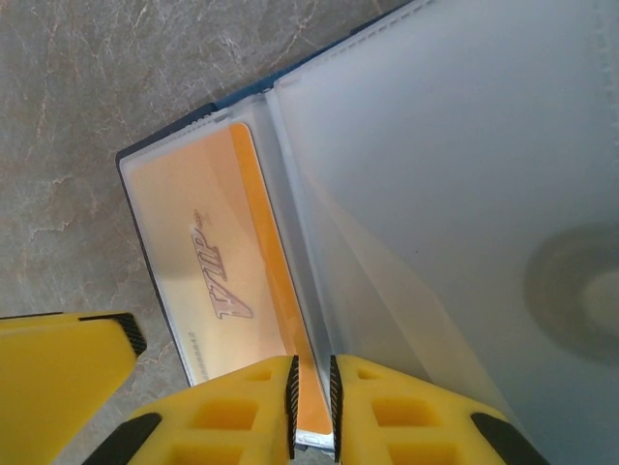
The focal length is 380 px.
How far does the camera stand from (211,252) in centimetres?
10.8

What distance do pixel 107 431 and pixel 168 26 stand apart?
24.4 cm

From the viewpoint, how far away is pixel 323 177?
80mm

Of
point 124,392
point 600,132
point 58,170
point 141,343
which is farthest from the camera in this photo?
point 124,392

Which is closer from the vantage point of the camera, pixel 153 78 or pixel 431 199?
pixel 431 199

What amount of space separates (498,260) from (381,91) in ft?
0.12

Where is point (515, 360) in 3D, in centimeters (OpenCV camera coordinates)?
(3.6, 2.3, 6.6)

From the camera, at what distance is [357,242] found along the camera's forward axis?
7.9 cm

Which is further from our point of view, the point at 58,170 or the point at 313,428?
the point at 58,170

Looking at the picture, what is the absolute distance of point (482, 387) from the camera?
2.80 inches

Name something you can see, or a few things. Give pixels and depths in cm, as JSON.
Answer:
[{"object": "orange card", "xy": [208, 281], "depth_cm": 11.2}]

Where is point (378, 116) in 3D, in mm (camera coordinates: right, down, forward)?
(12, -21, 69)

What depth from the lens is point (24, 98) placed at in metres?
0.18

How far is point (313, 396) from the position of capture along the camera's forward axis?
9.9cm

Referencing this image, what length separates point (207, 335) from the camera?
12.0 cm

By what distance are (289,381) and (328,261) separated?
0.03 m

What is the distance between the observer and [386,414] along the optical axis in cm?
7.0

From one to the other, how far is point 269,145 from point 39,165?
0.553 feet
